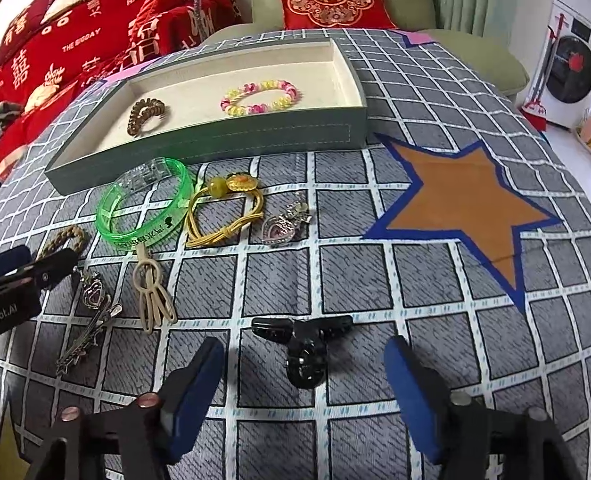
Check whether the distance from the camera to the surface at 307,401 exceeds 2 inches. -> Yes.
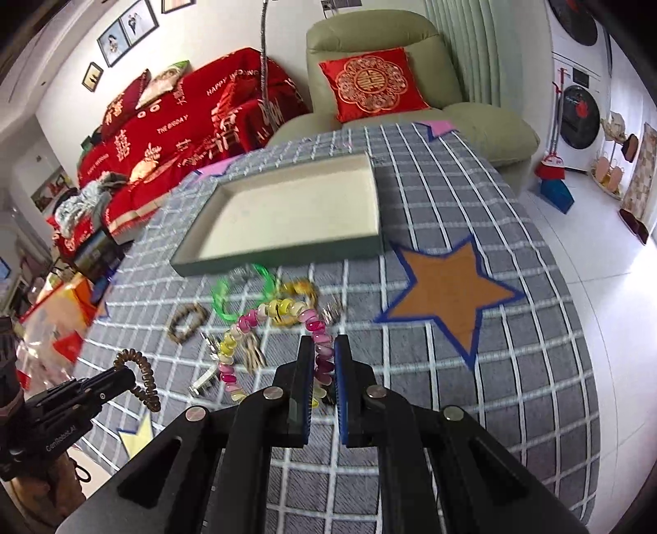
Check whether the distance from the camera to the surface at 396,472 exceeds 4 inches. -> No.
